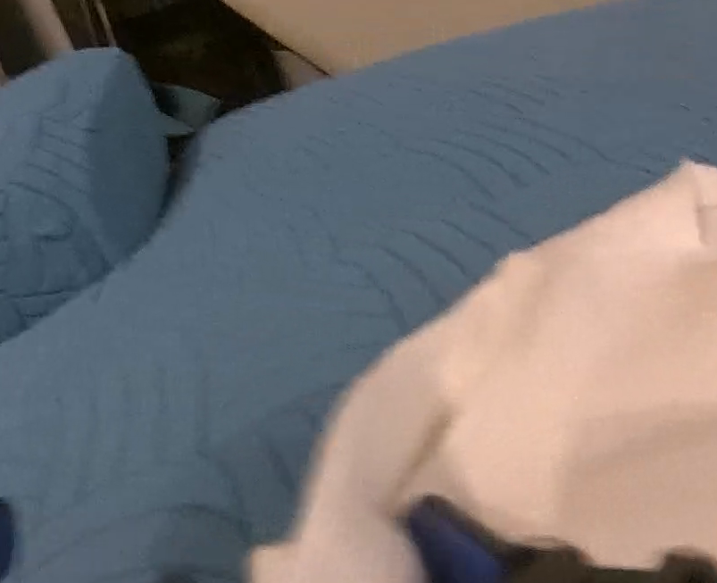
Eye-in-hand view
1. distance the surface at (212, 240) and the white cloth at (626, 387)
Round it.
10 in
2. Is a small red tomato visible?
no
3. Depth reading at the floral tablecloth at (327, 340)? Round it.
not visible
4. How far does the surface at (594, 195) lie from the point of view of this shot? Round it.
11 in
